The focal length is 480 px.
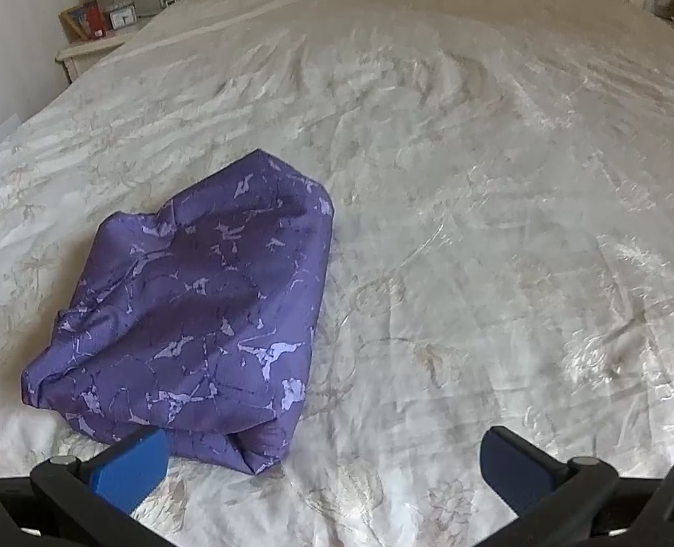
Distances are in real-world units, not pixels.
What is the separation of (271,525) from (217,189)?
12.38 inches

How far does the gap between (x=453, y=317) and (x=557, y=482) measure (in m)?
0.304

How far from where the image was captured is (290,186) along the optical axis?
17.12 inches

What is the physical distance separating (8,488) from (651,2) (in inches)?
81.07

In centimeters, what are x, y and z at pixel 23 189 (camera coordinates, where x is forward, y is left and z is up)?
(61.6, 47.4, 14.4)

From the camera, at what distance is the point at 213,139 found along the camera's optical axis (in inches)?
25.41

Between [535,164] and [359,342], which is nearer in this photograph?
[359,342]

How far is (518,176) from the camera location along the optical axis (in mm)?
516

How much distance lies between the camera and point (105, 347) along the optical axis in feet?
1.040

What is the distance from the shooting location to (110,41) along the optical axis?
1.524 metres

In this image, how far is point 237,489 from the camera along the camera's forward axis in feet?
0.991

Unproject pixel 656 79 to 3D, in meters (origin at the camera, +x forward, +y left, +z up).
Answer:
(0.707, -0.597, 0.386)

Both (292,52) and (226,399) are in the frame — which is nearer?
(226,399)

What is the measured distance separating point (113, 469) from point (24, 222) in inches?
23.80

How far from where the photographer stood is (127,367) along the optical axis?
0.961 feet

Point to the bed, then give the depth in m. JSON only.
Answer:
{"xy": [515, 187], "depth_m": 0.503}

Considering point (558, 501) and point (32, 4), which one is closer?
point (558, 501)

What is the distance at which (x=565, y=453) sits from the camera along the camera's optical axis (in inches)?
11.14
